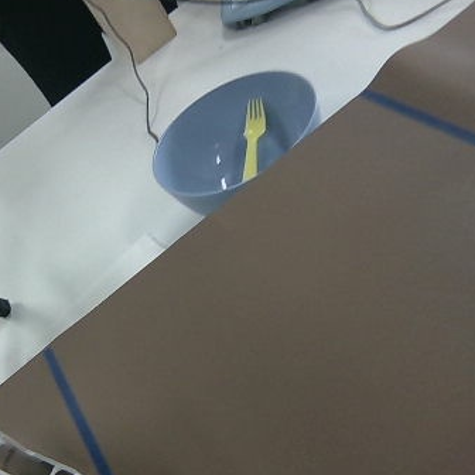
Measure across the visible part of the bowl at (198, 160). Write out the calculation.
Real span ≈ 19.0 cm
Edges: (164, 187), (303, 78)
Apparent span = √((303 - 164)² + (187 - 78)²) = 177 px
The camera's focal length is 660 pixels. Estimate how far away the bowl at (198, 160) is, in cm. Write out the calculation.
Distance = focal length × real span / apparent span = 660 × 19.0 / 177 = 70.8 cm
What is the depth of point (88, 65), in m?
1.49
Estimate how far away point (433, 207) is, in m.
0.50
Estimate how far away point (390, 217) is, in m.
0.52
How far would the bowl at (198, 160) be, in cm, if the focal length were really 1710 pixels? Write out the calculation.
Distance = focal length × real span / apparent span = 1710 × 19.0 / 177 = 183.6 cm
